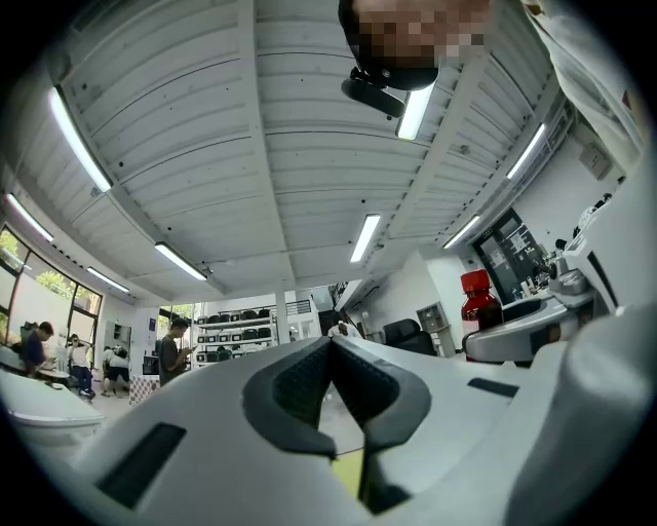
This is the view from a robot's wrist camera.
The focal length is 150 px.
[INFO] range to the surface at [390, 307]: 493.4 centimetres
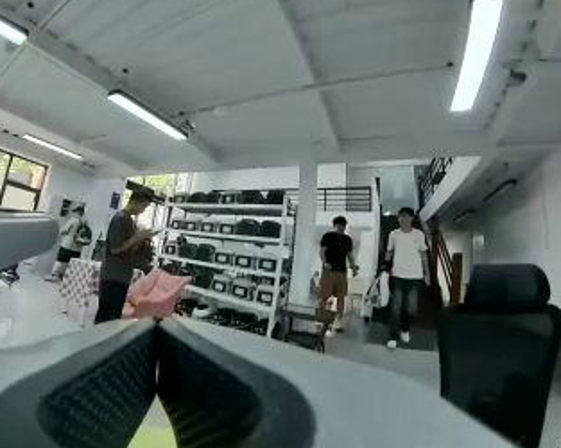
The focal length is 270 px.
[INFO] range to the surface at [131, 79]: 227.5 centimetres
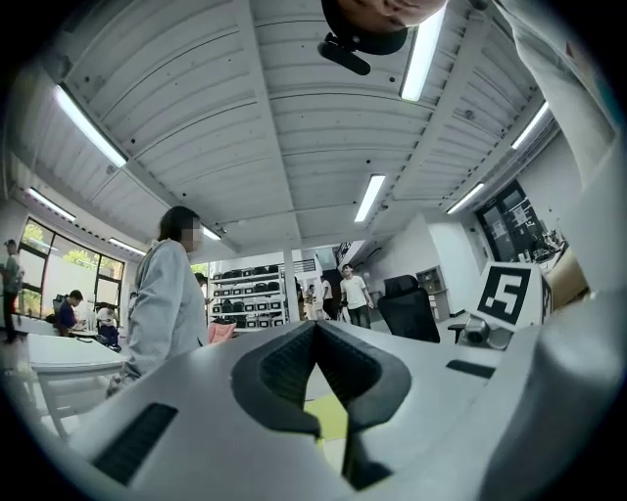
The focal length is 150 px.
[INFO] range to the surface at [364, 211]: 248.3 centimetres
